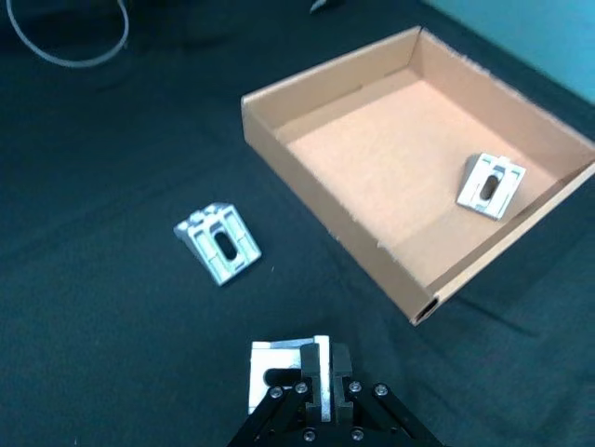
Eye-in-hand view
**Question:** Would you say the surface at [259, 271] is behind the surface at [232, 75], depth-wise, from the camera's view? (yes/no)
**Answer:** no

**Question:** Find the real distance, not the image one, between the surface at [51, 48] and the surface at [232, 75]. Use a full sentence.
**Answer:** The actual distance between the surface at [51, 48] and the surface at [232, 75] is close to 0.179 meters.

**Question:** Length of the straight line joining the surface at [259, 271] and the surface at [297, 298]? Use a full sentence.
**Answer:** The distance of the surface at [259, 271] from the surface at [297, 298] is about 0.031 meters.

**Question:** So which is further, the surface at [281, 327] or the surface at [100, 41]? Use a full sentence.
**Answer:** Between the surface at [281, 327] and the surface at [100, 41], the more distant from the lens is the surface at [100, 41].

**Question:** How much farther off is the surface at [51, 48] than the surface at [297, 298]? Use a full sentence.
**Answer:** Subtracting the depth of the surface at [297, 298] from that of the surface at [51, 48] gives 0.116 meters.

